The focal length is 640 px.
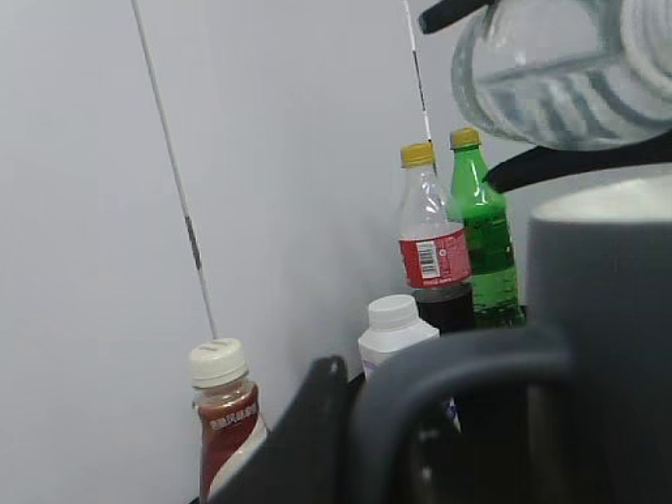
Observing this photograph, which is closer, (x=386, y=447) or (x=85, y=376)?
(x=386, y=447)

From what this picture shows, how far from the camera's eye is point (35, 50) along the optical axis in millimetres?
455

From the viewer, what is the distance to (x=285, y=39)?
0.645 metres

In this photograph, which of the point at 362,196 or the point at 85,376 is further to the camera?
the point at 362,196

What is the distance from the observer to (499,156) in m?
0.776

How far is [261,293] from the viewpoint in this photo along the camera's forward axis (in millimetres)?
602

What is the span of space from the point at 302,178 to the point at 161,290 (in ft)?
0.655

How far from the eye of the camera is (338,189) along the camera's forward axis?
2.285 ft

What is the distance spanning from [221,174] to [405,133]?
0.308 metres

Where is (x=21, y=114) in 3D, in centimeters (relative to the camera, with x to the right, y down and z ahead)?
(-21.5, -9.5, 44.6)

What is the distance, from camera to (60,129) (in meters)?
0.465

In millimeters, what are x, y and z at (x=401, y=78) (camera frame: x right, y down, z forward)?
(82, -218, 804)

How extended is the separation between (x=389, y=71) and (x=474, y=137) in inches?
7.12

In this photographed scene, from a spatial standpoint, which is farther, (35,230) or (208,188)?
(208,188)

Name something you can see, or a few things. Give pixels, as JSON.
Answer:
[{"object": "clear cestbon bottle", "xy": [596, 52]}]

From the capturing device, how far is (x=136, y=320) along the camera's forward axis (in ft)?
1.653

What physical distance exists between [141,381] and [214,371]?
0.565 feet

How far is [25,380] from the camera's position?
44.1 centimetres
